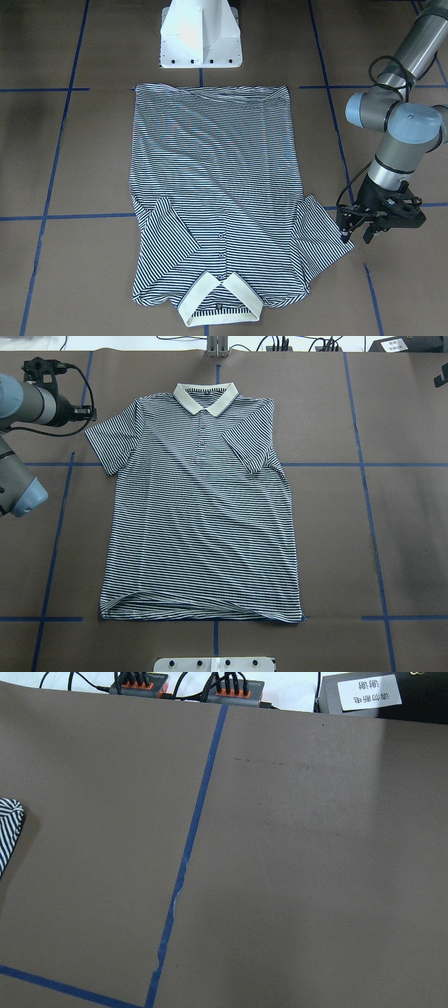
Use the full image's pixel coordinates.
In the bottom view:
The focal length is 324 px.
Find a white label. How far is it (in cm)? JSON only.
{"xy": [364, 691], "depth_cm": 45.3}
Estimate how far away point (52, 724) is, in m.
0.487
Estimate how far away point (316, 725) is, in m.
0.423
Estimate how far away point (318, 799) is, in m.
0.398
